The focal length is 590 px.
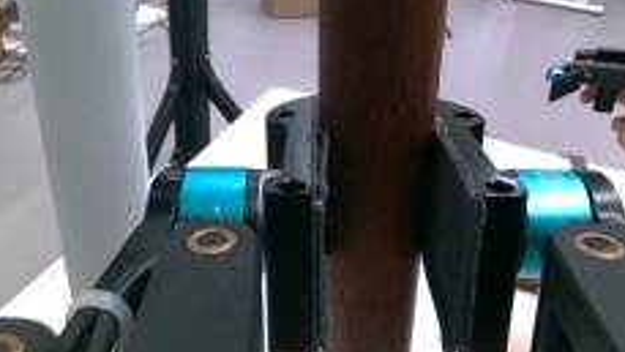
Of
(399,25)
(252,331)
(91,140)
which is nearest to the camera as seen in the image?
(252,331)

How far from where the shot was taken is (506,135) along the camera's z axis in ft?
6.94

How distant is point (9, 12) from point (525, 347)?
100.36 inches

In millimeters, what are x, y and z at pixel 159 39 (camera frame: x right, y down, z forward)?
(-674, -604, 2568)

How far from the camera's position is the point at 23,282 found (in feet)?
4.56

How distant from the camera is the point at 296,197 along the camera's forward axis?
79 mm

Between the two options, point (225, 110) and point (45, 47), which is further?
point (225, 110)

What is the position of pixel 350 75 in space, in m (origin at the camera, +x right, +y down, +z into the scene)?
(0.006, -0.016, 0.091)

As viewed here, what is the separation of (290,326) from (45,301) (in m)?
0.53

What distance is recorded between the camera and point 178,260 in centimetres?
7.0

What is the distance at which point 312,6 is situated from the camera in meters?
2.93

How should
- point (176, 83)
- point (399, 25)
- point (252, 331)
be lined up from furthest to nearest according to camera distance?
point (176, 83)
point (399, 25)
point (252, 331)

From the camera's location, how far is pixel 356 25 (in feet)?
0.29

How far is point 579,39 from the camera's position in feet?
9.82

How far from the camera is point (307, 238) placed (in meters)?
0.08

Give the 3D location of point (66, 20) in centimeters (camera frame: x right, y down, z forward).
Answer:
(-4.0, -2.5, 9.4)

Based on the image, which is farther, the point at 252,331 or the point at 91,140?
the point at 91,140

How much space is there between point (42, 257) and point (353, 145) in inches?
60.21

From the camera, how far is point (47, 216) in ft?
5.19

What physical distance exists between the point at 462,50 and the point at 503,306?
2801 millimetres

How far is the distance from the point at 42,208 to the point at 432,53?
66.66 inches
